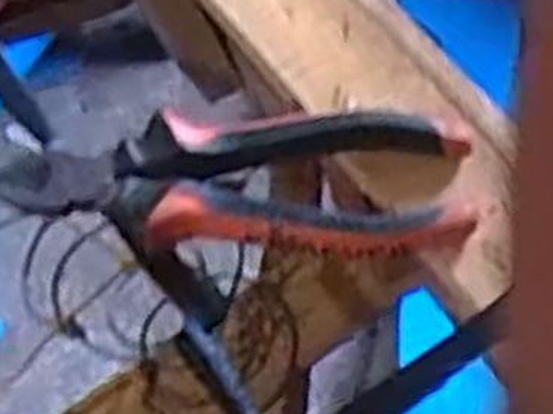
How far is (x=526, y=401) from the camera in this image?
0.289 m

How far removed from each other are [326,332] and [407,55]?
6.05 inches

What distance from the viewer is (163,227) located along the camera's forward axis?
0.437 meters

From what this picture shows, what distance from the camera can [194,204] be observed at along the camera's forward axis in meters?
0.438

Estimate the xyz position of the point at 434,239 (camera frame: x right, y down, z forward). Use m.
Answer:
(0.058, 0.012, 0.439)

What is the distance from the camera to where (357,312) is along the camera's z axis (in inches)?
22.80

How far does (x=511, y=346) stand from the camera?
0.295 m

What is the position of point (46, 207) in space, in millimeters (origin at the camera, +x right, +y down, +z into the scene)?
(-80, -1, 452)

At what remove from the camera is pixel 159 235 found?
43.8 centimetres

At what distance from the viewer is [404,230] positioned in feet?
1.419

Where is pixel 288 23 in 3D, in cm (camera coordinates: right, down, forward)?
(0.5, -7.8, 50.8)

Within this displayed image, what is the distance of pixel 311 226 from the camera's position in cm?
43.4

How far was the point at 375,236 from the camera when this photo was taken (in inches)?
17.10
